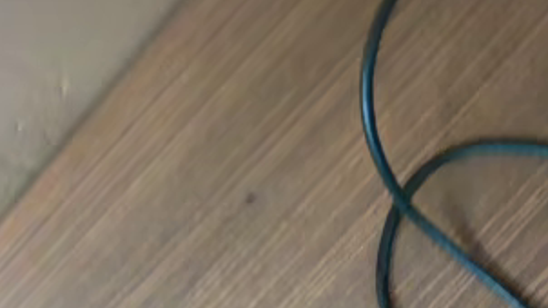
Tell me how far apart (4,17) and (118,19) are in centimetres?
6.5

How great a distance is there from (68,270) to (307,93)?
0.567ft

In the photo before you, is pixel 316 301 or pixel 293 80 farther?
pixel 293 80

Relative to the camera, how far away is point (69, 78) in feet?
1.16

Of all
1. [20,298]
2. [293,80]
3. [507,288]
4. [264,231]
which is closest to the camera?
[507,288]

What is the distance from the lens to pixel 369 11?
31.7 centimetres

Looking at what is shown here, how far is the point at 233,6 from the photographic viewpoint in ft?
1.16

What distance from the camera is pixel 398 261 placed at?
0.27 meters

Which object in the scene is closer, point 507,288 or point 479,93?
point 507,288

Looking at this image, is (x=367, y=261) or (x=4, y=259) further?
(x=4, y=259)

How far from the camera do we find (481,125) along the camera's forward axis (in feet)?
0.90

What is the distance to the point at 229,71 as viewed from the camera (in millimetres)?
341

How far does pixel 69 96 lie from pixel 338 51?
0.17 m

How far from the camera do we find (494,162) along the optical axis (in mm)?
267

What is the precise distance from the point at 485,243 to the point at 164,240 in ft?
0.55

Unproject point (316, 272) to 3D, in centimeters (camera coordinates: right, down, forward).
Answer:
(2.1, 5.8, 28.5)

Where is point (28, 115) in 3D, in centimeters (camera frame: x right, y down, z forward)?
(-14.3, -2.3, 35.1)

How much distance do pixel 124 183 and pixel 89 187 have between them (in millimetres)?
25

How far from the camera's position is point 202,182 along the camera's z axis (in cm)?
32.6

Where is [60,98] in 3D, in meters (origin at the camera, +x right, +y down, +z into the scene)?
(-0.127, -0.033, 0.358)

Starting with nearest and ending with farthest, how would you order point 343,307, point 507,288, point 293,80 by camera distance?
1. point 507,288
2. point 343,307
3. point 293,80

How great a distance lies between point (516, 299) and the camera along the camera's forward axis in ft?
0.80

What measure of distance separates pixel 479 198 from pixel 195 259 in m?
0.15
